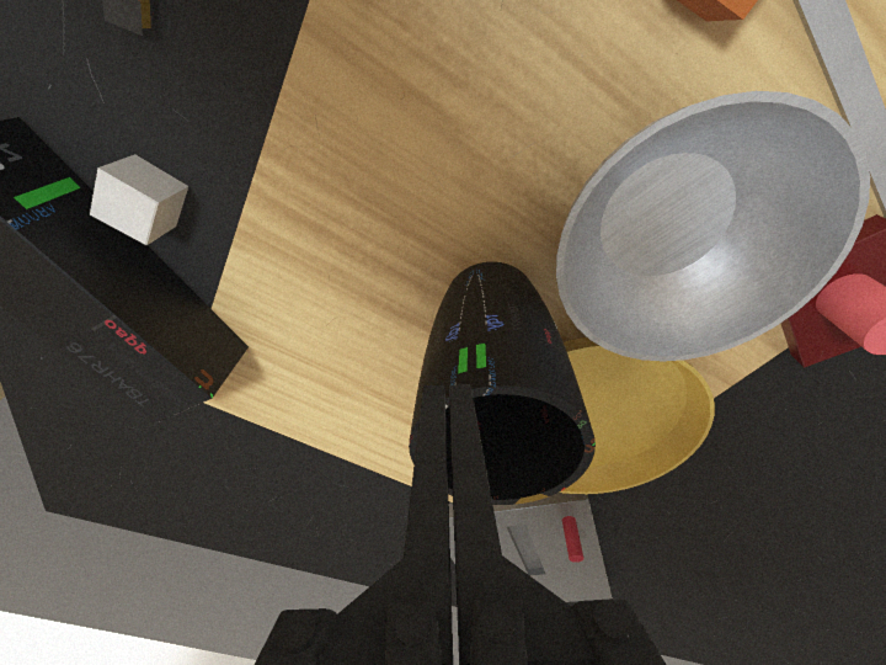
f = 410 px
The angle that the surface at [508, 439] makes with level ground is 88 degrees.
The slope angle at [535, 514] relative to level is 0 degrees.
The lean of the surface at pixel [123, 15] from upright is 90 degrees.
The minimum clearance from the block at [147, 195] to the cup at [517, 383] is 133mm.
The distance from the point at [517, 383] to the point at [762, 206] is 147mm.
